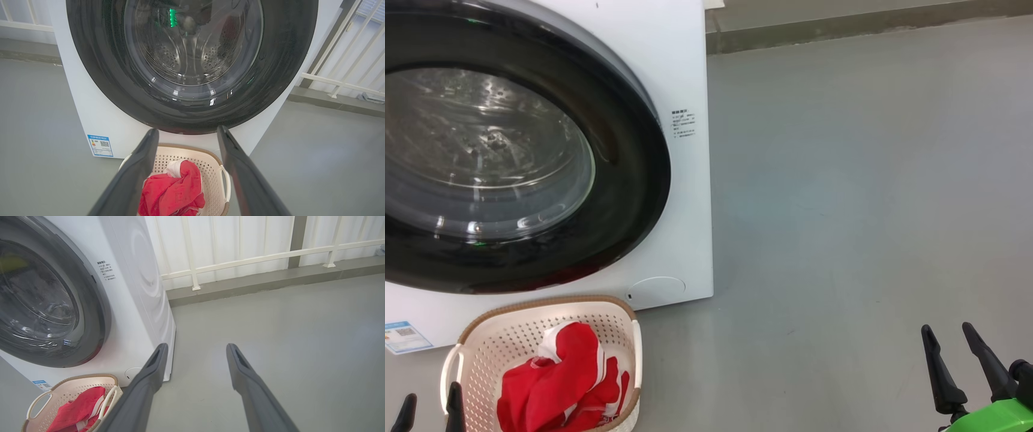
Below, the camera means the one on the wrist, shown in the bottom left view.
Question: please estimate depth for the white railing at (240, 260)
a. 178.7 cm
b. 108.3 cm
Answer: b. 108.3 cm

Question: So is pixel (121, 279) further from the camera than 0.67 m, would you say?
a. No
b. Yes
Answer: a. No

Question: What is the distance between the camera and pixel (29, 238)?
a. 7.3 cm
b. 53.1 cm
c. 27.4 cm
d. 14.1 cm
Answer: c. 27.4 cm

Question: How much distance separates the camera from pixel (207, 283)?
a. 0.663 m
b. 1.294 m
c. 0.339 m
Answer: b. 1.294 m

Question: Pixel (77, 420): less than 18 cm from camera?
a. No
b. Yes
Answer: a. No

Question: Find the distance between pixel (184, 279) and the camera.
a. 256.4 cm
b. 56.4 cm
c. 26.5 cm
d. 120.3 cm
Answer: d. 120.3 cm

